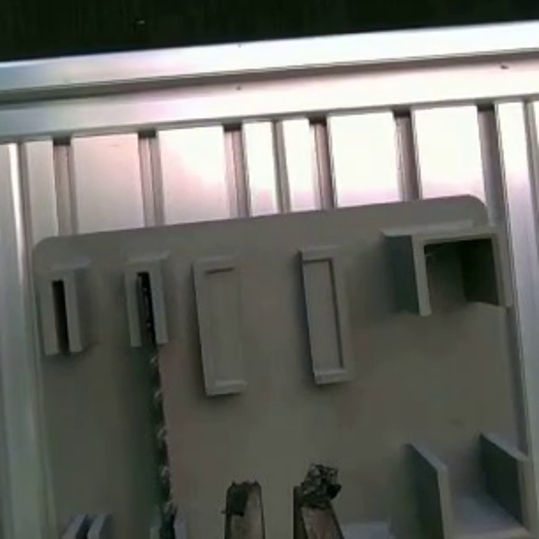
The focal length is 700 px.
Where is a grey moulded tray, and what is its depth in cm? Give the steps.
Pixel: (338, 336)
Opposite edges: (50, 428), (513, 381)
Apparent span = sqrt((513 - 50)^2 + (428 - 381)^2) = 465 px
True span: about 20.9 cm
Distance from the camera = focal length * true span / apparent span = 700 * 20.9 / 465 = 31.5 cm
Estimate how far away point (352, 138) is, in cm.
32.6
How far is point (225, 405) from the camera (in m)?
0.314
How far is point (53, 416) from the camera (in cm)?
31.2
